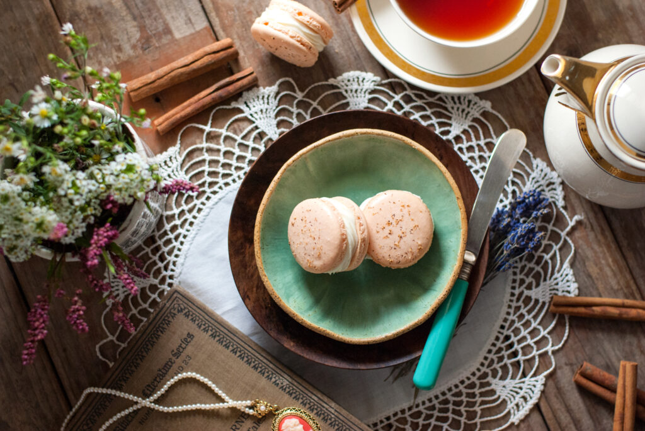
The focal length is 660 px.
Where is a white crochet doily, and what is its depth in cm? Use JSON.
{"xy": [473, 142], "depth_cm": 47.9}
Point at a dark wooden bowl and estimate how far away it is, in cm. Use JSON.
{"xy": [247, 257], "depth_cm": 43.8}
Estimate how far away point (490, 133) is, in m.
0.48
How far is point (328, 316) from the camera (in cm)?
42.8
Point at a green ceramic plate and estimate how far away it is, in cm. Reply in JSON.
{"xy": [368, 284], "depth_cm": 44.3}
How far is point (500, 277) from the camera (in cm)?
47.7
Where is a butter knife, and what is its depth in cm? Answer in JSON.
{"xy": [474, 243], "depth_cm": 43.8}
